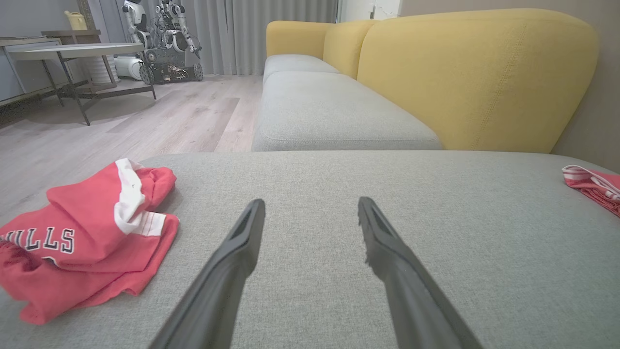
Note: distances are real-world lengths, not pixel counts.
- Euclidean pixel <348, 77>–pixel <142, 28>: 2.9 m
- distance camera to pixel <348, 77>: 1.4 m
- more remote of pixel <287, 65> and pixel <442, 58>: pixel <287, 65>
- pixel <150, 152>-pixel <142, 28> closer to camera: pixel <150, 152>
